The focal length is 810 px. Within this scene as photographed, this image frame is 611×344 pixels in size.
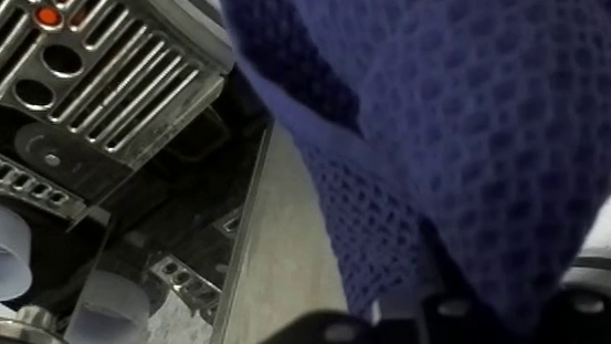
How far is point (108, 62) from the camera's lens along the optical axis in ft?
1.344

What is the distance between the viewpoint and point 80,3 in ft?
1.264

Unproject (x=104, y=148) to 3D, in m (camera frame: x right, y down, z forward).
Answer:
(-0.112, -0.013, 0.455)

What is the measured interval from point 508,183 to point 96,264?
43.3 centimetres

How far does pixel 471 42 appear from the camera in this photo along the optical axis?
13.8cm

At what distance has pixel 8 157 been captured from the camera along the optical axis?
0.470 m

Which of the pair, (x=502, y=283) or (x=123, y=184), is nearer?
(x=502, y=283)

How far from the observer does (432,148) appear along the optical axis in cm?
14.0

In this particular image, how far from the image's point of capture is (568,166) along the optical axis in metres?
0.131

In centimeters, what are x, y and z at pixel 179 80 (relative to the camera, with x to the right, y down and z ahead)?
(-6.4, -4.6, 41.3)

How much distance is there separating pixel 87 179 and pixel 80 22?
4.50 inches

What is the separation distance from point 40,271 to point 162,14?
241 mm

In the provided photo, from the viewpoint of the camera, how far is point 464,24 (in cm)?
13.9

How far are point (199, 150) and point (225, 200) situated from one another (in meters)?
0.032

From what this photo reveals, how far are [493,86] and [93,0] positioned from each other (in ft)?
0.946

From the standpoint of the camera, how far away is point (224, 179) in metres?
0.461

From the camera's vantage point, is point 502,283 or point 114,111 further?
point 114,111

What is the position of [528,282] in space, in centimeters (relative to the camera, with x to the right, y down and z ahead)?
(3.5, 1.8, 12.7)

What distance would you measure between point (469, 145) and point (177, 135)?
32.9 cm

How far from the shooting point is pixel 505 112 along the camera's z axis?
0.133 m
